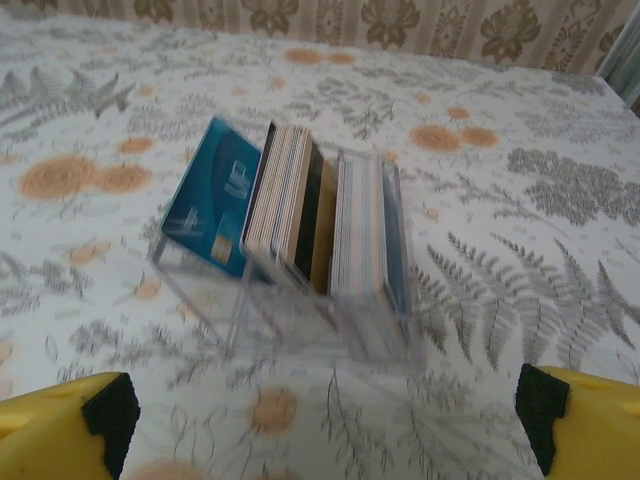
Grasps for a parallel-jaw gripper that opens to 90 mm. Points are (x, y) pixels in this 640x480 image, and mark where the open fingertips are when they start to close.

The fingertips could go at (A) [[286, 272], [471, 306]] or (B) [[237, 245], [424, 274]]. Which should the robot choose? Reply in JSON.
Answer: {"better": "B", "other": "finger_hits_object"}

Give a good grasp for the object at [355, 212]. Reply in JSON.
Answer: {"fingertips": [[237, 229], [419, 241]]}

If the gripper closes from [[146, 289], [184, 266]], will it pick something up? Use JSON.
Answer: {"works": true}

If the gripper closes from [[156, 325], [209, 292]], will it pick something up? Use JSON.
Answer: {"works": false, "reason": "slips"}

